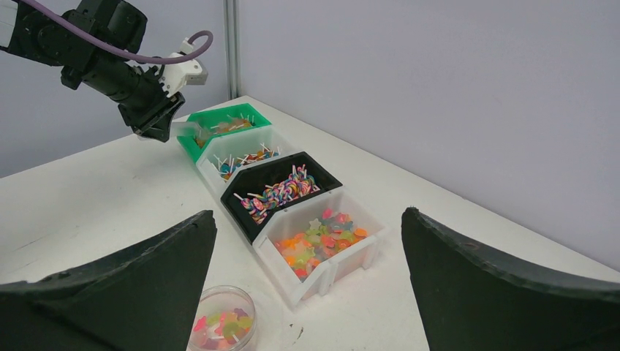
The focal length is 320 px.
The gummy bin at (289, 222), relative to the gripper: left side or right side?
left
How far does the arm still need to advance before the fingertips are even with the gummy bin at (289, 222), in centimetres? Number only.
19
